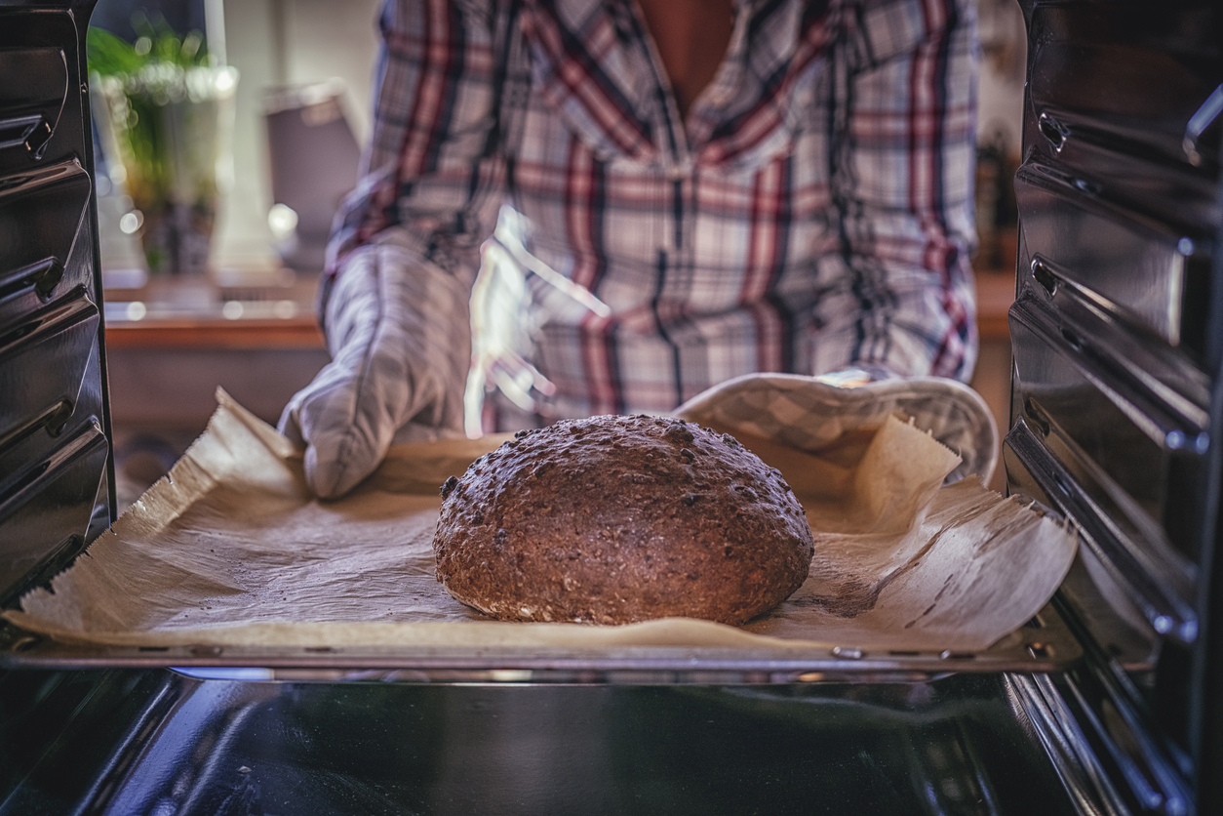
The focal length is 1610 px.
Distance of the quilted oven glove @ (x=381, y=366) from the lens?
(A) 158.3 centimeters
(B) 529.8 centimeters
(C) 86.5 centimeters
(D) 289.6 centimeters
C
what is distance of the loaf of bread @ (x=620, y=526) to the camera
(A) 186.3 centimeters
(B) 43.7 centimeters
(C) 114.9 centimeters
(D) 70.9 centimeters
D
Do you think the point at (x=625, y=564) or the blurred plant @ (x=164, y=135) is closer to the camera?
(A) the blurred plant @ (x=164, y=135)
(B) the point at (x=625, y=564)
B
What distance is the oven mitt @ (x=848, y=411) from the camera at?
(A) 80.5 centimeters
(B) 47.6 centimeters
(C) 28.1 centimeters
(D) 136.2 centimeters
A
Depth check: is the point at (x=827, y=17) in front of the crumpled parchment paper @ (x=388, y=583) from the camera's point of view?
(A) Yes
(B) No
B
